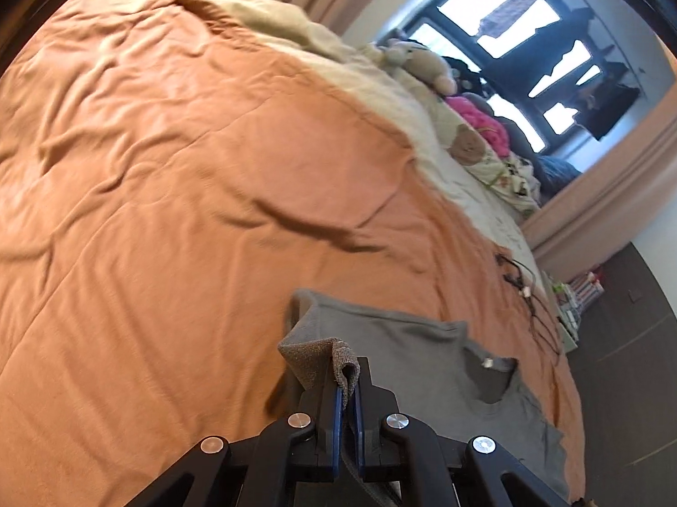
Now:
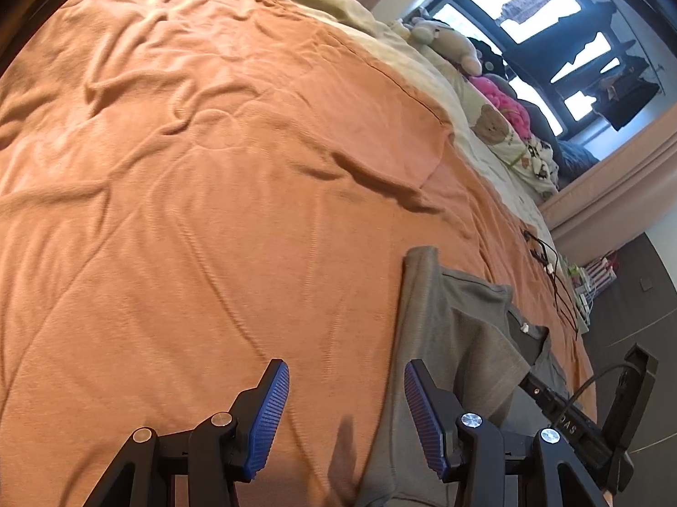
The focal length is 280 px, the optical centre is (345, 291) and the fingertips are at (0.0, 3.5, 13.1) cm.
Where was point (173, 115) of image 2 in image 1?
[108, 172]
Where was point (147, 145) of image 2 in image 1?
[82, 205]
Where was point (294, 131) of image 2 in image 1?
[218, 179]
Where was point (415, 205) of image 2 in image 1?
[350, 246]
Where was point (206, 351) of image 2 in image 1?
[122, 402]
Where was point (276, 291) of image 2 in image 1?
[186, 347]
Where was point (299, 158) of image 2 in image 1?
[221, 207]
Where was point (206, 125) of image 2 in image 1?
[137, 180]
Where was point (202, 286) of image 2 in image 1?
[121, 343]
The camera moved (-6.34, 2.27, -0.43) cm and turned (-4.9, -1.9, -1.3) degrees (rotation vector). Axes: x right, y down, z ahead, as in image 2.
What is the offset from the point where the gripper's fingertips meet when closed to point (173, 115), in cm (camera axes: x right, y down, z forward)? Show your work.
In image 1: (108, 172)
Lens distortion: too large to triangulate
Estimated depth ≈ 17.8 cm
Right of the camera ≈ -15.3 cm
Down from the camera ≈ -15.7 cm
Offset = (right, down, depth) - fingertips = (-15.3, -15.7, 17.8) - (0.0, 3.5, 13.1) = (-15.3, -19.2, 4.7) cm
Between the fingers? no
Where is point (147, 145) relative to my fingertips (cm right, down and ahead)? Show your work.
In image 1: (82, 205)
Lens distortion: too large to triangulate
Estimated depth ≈ 15.9 cm
Right of the camera ≈ -15.8 cm
Down from the camera ≈ -11.7 cm
Offset = (right, down, depth) - fingertips = (-15.8, -11.7, 15.9) - (0.0, 3.5, 13.1) = (-15.8, -15.2, 2.8) cm
Between the fingers? no
